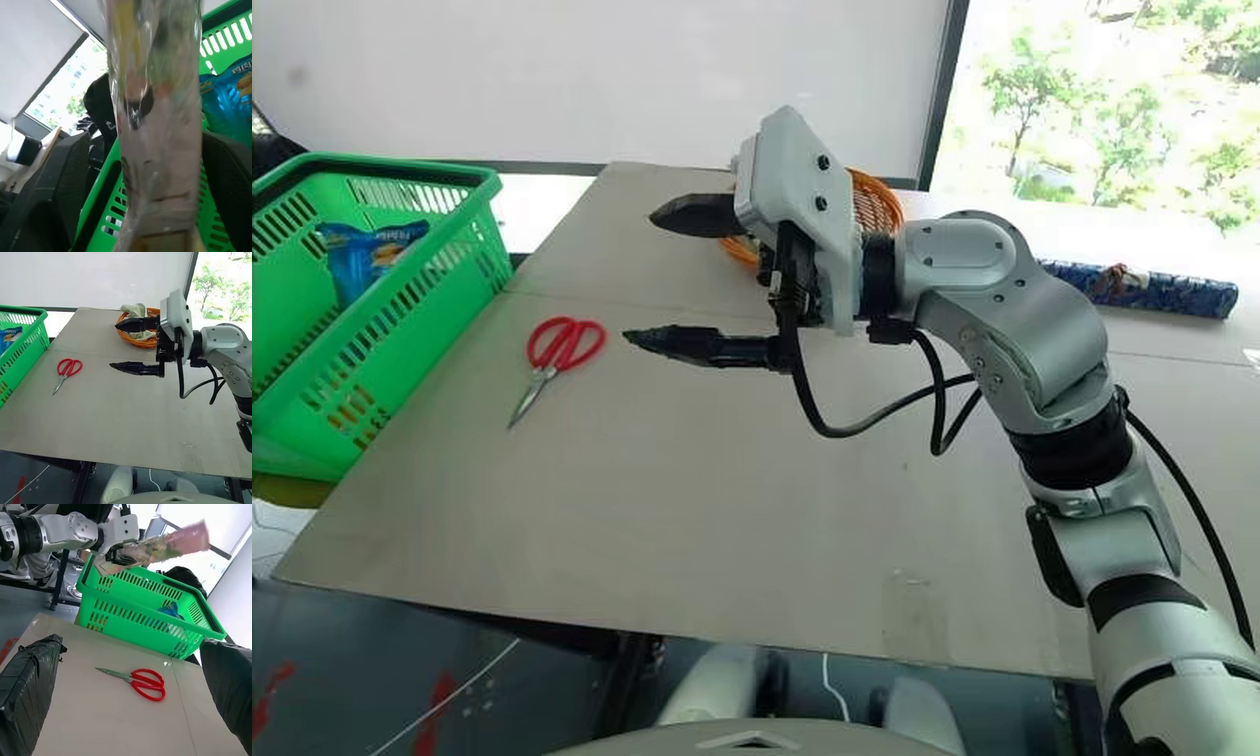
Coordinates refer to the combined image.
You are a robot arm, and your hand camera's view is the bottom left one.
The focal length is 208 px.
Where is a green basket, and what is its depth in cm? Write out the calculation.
Pixel: (153, 617)
Opposite edges: (77, 585), (226, 635)
Size in pixels = √((226 - 77)² + (635 - 585)²) = 157 px
Physical size ≈ 37.2 cm
Distance = focal length × physical size / size in pixels = 208 × 37.2 / 157 = 49.3 cm
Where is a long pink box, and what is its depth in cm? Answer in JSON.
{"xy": [169, 542], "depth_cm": 40.5}
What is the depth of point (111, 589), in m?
0.733
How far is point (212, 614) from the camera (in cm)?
57.7
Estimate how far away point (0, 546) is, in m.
0.275
